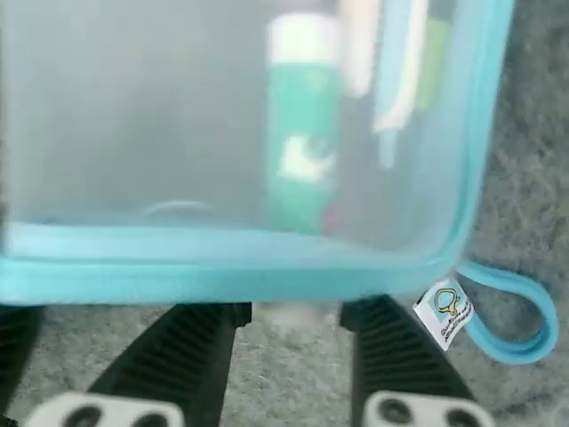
Input: What distance is the pouch @ column 134, row 132 from the camera at?
Output: 5.7 inches.
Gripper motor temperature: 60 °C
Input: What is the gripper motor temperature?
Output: The gripper motor temperature is 60 °C.
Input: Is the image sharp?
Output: No, much of it is blurry, especially the things seen through the plastic.
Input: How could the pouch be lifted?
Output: By its looped strap
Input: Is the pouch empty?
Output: No, it has several items inside.
Input: Find the distance between the green-and-white glue stick @ column 302, row 132 and the camera.
Output: 5.9 inches.
